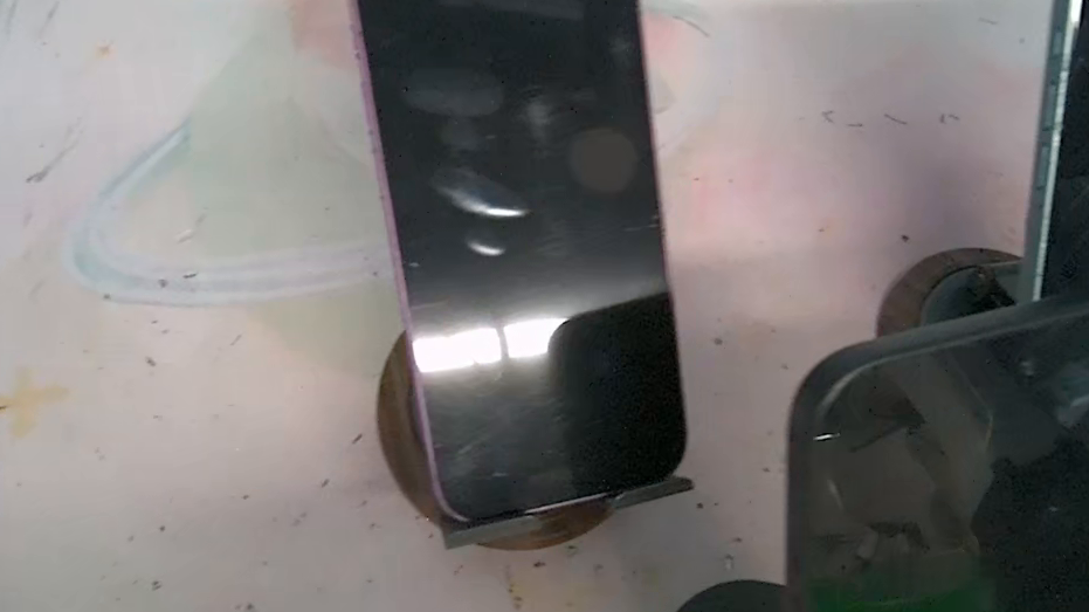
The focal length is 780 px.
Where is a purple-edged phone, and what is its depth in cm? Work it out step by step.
Pixel: (514, 190)
Edge pixels: (386, 213), (659, 190)
Size in the image = √((659 − 386)² + (213 − 190)²) = 274 px
Physical size ≈ 7.0 cm
Depth = focal length × physical size ÷ size in the image = 780 × 7.0 ÷ 274 = 19.9 cm
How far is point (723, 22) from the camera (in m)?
0.36
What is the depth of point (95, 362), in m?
0.27
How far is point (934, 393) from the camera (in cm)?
13.0
